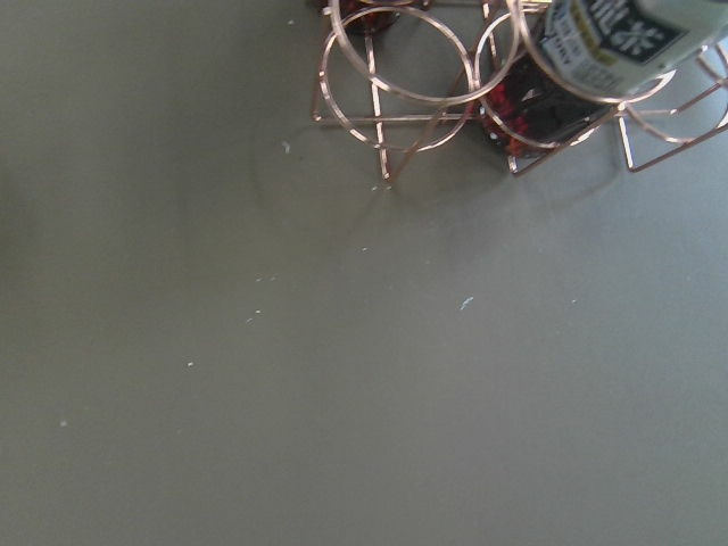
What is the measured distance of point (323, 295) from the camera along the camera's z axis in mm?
329

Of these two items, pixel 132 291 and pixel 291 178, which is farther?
pixel 291 178

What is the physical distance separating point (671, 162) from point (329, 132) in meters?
0.253

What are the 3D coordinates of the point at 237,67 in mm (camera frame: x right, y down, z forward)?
(-82, -134, 341)

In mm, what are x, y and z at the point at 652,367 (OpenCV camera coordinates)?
(197, 63, 361)

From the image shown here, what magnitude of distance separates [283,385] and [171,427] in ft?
0.221

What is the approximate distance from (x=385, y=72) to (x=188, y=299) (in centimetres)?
19.8

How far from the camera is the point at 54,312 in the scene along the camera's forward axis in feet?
0.987

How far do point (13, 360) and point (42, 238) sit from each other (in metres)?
0.070

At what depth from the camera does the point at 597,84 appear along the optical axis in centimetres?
26.6

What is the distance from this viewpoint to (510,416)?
0.339 m

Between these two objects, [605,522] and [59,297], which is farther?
[605,522]

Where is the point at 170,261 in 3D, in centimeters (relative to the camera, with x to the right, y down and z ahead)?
(-11.6, -0.9, 31.6)

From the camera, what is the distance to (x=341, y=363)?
0.325 m

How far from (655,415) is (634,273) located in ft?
0.320

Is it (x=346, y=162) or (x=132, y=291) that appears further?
(x=346, y=162)

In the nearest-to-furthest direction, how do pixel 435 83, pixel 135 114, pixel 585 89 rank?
pixel 585 89 → pixel 135 114 → pixel 435 83

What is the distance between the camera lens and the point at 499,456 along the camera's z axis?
33.4 centimetres

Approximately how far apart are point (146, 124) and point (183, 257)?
86 millimetres

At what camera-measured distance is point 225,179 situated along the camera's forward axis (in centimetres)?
32.9

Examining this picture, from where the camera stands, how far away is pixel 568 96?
28.6cm

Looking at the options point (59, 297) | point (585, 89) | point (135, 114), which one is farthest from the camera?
point (135, 114)

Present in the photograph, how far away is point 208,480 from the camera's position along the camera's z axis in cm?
30.2
